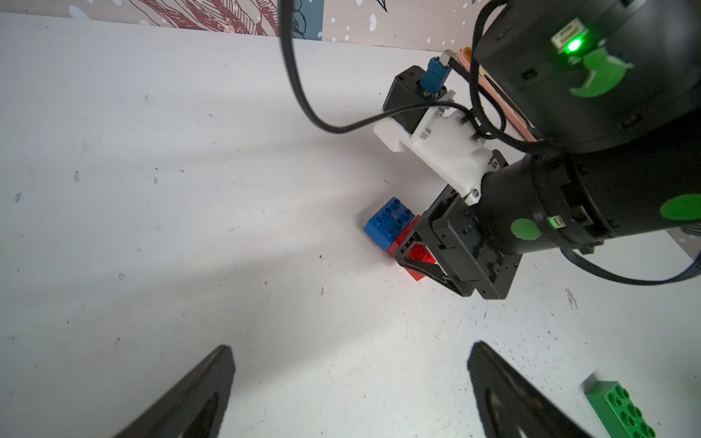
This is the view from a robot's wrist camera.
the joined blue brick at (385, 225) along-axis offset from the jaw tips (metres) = 0.172
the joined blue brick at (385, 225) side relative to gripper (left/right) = right
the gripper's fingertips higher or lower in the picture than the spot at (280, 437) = higher
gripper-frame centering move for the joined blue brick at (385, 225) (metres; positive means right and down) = 0.040, 0.044
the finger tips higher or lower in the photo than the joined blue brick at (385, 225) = lower
